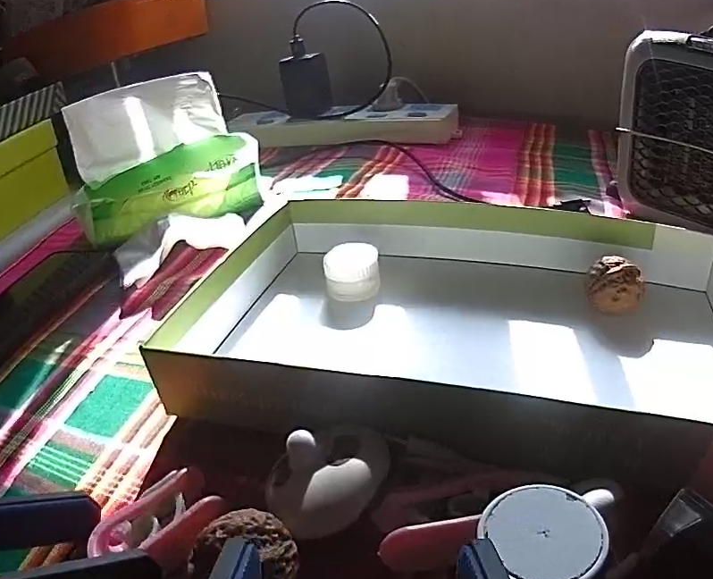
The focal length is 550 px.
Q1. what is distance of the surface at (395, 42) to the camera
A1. 65.5 centimetres

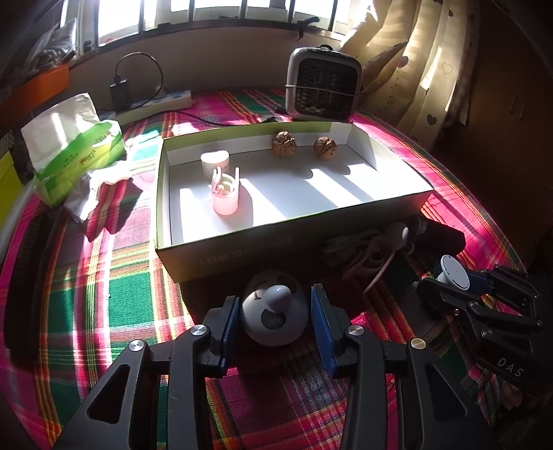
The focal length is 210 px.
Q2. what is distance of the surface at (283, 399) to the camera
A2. 9.0 centimetres

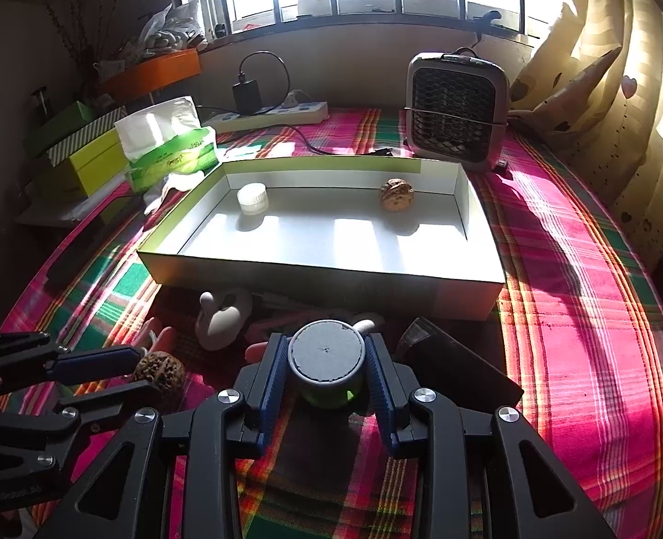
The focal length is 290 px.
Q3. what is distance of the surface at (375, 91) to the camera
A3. 53.8 centimetres

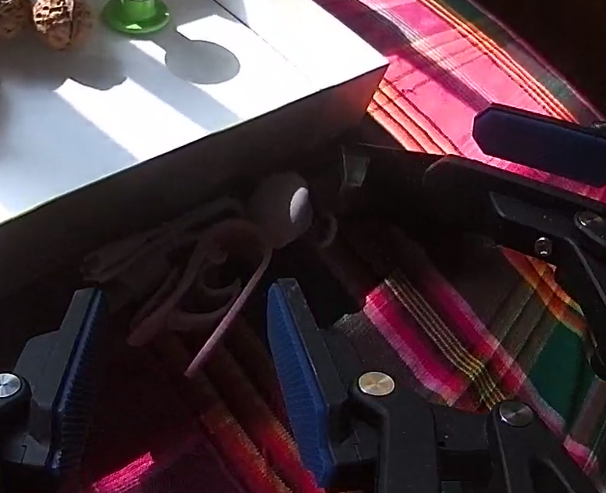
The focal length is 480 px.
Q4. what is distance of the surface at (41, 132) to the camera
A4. 15.4 centimetres

